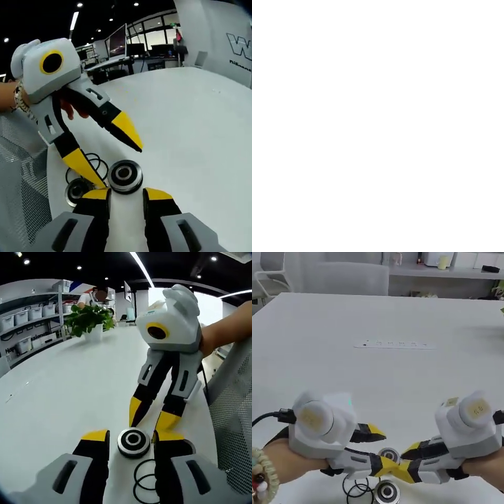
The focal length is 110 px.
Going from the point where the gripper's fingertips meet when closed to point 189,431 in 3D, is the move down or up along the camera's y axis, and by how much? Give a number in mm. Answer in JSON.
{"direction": "down", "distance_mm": 24}

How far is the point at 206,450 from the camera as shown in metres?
0.103

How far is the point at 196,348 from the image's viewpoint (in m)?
0.114

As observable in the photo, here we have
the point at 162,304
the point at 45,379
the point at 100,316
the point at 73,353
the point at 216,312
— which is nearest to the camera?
the point at 162,304

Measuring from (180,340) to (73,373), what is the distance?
1.092 ft

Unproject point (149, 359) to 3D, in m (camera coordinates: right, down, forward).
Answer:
(0.037, -0.030, 0.173)

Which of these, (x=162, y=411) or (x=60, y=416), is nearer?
(x=162, y=411)

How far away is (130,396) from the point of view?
22.9 centimetres

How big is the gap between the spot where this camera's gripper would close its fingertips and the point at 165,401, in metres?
0.050

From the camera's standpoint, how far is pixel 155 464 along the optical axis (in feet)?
0.346

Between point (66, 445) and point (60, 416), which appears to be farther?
point (60, 416)

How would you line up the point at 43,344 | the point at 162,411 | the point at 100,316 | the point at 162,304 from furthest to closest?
the point at 43,344, the point at 100,316, the point at 162,411, the point at 162,304

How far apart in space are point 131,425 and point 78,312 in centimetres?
79.9

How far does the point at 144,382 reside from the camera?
0.540ft

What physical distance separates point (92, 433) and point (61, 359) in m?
0.528

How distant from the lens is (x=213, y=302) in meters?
3.331

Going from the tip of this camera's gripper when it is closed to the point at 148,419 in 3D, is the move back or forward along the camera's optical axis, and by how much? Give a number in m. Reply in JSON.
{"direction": "forward", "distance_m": 0.060}

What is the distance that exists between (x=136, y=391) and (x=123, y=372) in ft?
0.521

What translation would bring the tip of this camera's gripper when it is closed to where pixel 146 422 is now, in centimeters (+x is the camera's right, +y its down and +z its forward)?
(1.7, 1.1, 5.6)

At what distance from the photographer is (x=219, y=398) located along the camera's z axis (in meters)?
0.176

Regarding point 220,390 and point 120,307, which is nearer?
point 220,390

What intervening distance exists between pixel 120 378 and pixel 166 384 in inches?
4.76

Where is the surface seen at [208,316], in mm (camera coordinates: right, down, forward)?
(4098, -3193, 3849)

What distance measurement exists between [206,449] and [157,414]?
0.107 m

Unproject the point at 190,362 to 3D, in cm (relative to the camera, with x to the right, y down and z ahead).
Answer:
(8.0, -2.0, 12.1)

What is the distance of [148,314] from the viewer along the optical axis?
106 mm

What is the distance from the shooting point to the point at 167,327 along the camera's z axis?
0.104 meters
